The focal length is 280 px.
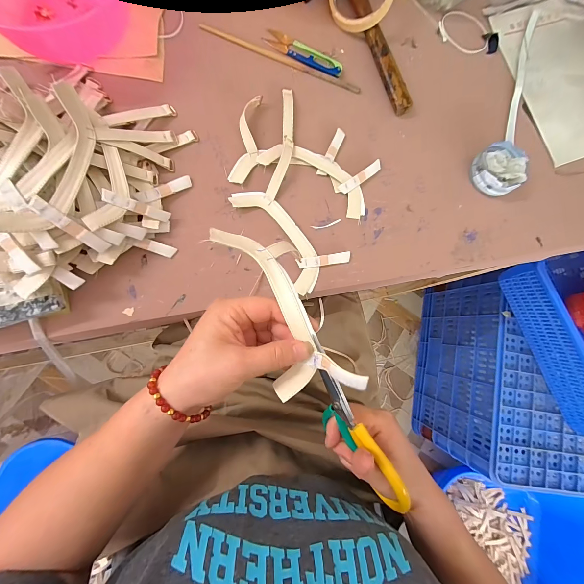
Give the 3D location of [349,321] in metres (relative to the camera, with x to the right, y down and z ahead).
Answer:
(0.091, 0.046, 0.445)

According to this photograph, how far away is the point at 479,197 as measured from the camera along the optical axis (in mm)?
415

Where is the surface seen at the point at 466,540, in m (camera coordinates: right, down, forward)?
(0.171, 0.243, 0.276)

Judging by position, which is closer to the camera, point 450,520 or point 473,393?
point 450,520

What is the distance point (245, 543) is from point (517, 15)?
783 mm

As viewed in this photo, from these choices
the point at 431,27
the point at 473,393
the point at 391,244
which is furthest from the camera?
the point at 473,393

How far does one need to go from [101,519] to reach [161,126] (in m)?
0.422

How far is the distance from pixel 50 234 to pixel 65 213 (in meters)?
0.025

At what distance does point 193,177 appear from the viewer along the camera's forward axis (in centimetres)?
36.5

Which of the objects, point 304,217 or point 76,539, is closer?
point 76,539

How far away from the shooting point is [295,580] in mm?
191

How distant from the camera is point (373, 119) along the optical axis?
407 millimetres

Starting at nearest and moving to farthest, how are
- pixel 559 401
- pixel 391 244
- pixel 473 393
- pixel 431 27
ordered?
pixel 391 244, pixel 431 27, pixel 559 401, pixel 473 393

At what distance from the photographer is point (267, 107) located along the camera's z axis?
38.3cm

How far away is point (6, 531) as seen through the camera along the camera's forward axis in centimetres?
21.8

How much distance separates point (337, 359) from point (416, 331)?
81.2 centimetres

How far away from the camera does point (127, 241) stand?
330 millimetres

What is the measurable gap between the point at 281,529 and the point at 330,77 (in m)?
0.531

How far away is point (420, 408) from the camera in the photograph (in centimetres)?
104.2

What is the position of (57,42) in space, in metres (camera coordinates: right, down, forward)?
(-0.271, -0.288, 0.325)

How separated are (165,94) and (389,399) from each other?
111.2 cm

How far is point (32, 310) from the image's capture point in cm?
29.5

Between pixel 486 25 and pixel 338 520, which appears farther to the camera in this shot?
pixel 486 25
